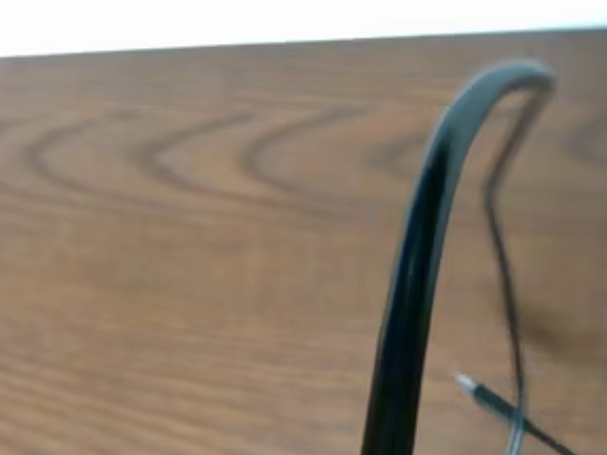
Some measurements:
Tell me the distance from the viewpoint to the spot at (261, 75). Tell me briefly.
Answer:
563 mm, roughly.
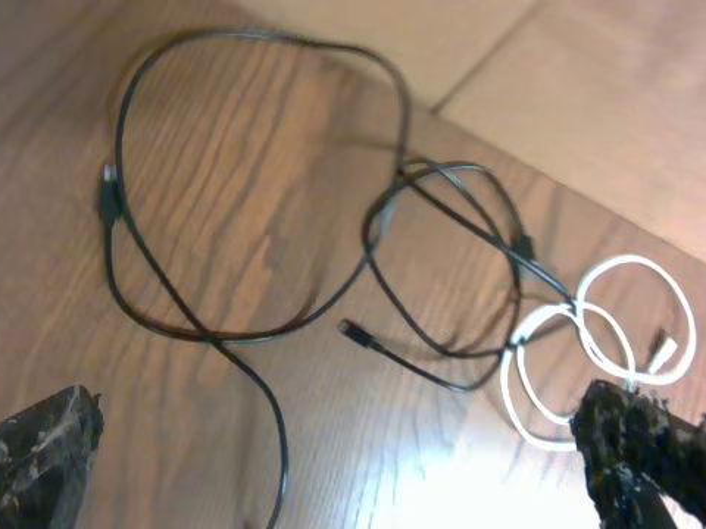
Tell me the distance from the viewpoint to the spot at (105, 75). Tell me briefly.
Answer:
346 mm, roughly.
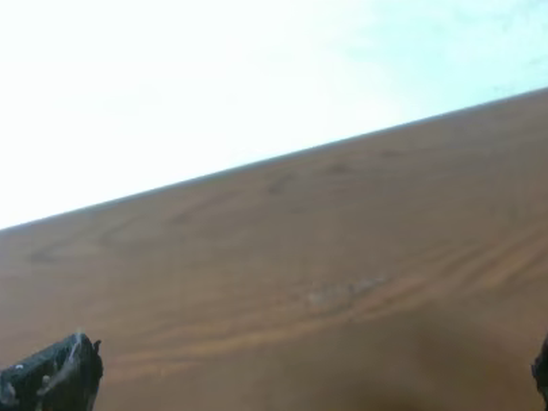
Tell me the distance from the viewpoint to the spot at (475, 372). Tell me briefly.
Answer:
318 mm, roughly.
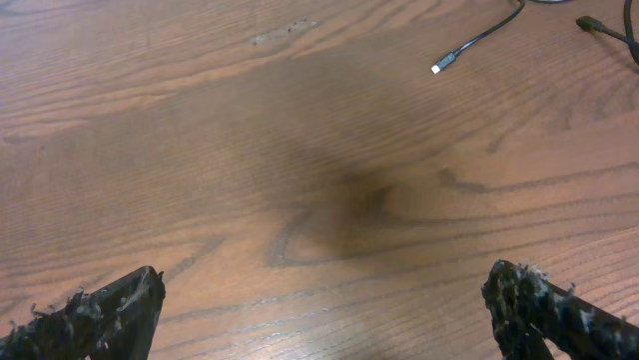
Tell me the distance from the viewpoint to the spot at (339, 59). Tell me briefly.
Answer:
364 mm, roughly.
